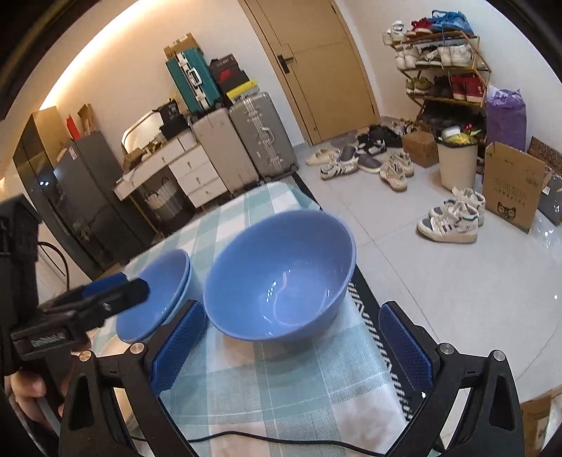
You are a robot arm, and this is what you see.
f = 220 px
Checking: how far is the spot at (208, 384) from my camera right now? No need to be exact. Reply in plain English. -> The distance between the lens and the spot at (208, 384) is 26 cm.
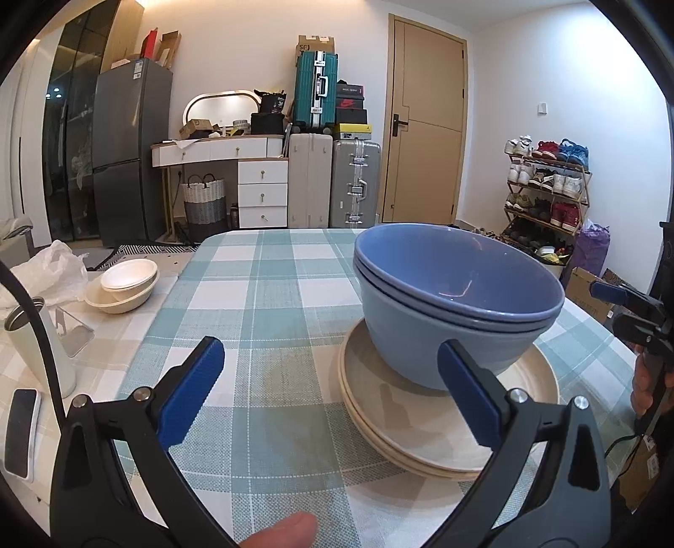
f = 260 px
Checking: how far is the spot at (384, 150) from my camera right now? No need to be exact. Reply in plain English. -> The distance between the lens and the spot at (384, 150) is 279 cm.
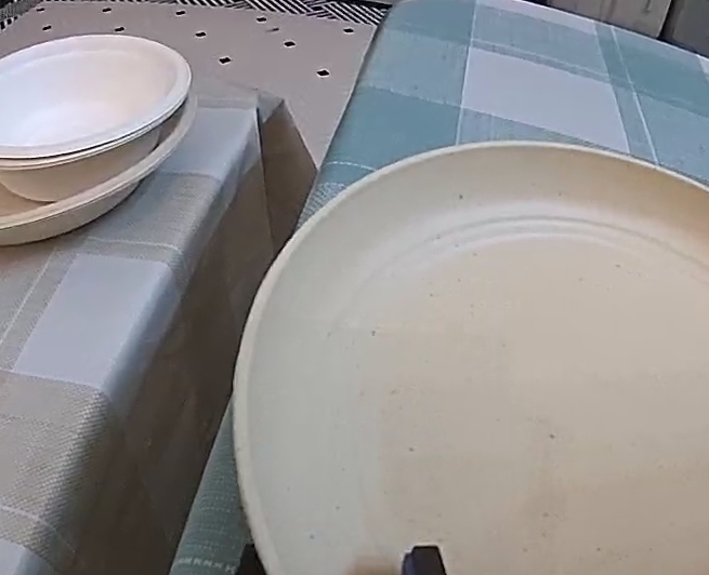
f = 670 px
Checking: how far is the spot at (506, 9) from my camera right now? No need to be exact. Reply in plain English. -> The distance between the lens and the spot at (506, 9) is 47 cm.
